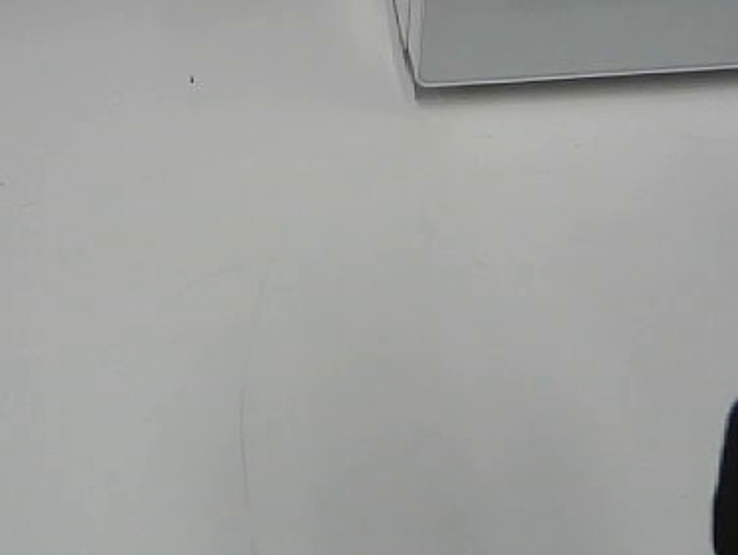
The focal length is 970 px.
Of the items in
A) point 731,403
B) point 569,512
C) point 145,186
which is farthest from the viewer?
point 145,186

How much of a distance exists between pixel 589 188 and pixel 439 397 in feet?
0.493

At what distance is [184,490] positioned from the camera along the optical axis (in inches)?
15.37

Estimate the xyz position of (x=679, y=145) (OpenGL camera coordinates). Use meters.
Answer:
(0.163, 0.069, -0.520)

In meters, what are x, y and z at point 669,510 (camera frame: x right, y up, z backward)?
(0.118, -0.092, -0.386)

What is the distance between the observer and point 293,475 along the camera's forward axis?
0.395 meters

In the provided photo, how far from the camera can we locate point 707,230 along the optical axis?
1.582 ft

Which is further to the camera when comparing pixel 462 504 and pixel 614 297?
pixel 614 297

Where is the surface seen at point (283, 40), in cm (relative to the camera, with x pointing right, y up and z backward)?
(-5.1, 14.0, -58.1)

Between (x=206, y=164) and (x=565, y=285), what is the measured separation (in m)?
0.196

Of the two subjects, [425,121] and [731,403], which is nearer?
[731,403]

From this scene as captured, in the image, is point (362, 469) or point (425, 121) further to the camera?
point (425, 121)

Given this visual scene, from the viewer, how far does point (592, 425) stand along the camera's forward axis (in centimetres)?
41.1

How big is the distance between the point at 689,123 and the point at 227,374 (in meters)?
0.285

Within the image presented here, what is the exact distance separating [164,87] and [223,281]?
15.0cm

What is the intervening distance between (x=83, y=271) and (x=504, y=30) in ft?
0.798

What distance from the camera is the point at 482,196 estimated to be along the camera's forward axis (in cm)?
49.8

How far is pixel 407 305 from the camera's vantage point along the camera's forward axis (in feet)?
1.483

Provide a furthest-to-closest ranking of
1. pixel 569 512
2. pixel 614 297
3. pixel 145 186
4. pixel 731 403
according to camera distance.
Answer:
pixel 145 186 > pixel 614 297 > pixel 731 403 > pixel 569 512

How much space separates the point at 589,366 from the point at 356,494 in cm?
12.0

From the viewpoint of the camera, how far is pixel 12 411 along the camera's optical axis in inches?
16.30

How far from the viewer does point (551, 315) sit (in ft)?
1.472

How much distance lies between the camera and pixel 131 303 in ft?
1.484
